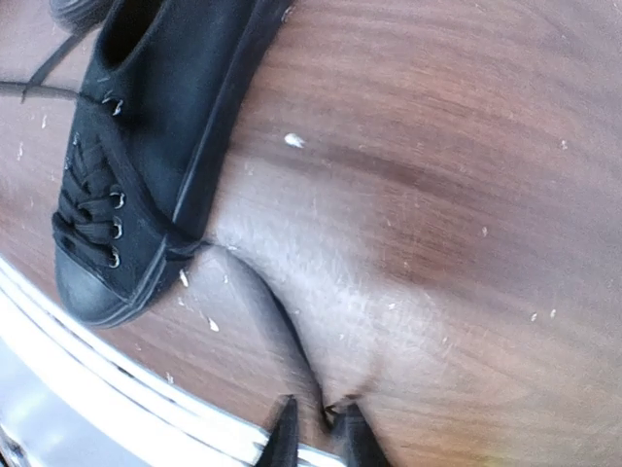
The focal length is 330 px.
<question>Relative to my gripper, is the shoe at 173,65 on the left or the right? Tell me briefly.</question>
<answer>Left, no doubt.</answer>
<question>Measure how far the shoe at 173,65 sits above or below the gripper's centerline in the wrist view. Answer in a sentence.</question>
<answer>Shift 10.3 centimetres up to line up.</answer>
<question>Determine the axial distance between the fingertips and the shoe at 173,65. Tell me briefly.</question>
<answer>7.2 centimetres in the pointing direction.</answer>
